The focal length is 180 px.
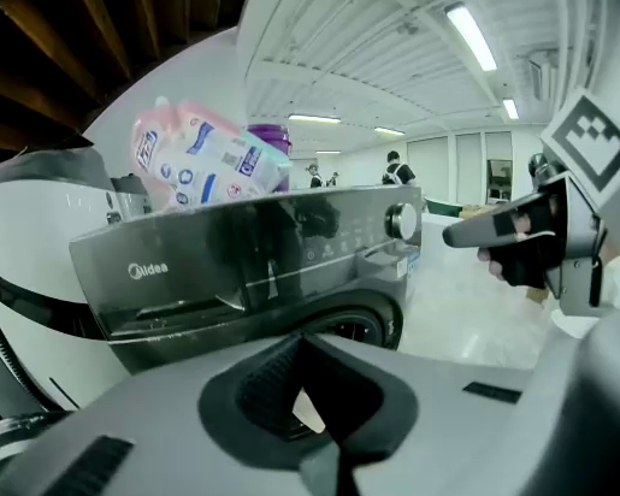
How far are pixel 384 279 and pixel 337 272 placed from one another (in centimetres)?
11.6

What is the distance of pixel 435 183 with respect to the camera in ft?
15.419

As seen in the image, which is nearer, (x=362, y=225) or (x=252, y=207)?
(x=252, y=207)

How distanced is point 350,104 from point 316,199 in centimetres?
403.9

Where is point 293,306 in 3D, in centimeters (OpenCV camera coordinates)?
(-2.2, 7.7, 23.2)

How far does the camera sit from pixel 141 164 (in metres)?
0.196

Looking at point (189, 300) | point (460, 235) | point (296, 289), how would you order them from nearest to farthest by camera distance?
point (460, 235) < point (189, 300) < point (296, 289)

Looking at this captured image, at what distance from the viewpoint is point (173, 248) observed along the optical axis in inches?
6.08

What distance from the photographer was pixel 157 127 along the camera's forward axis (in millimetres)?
191

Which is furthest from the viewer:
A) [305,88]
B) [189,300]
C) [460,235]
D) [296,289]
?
[305,88]

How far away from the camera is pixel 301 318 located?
9.81 inches

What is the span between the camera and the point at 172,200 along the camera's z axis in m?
0.217

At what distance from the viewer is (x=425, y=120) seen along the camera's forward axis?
140.38 inches

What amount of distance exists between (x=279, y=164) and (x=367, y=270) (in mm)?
220

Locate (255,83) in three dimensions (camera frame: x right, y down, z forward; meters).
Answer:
(-0.782, -2.480, 2.079)

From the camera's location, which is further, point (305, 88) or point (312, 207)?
point (305, 88)

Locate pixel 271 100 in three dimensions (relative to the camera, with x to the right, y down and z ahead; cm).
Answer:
(-66.9, -269.1, 269.6)

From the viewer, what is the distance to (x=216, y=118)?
0.224 metres

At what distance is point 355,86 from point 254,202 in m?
3.533

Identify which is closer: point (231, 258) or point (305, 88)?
point (231, 258)

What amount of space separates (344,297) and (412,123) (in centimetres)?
547.8

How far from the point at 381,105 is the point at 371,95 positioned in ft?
1.646

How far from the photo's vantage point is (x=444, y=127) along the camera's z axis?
3729 mm
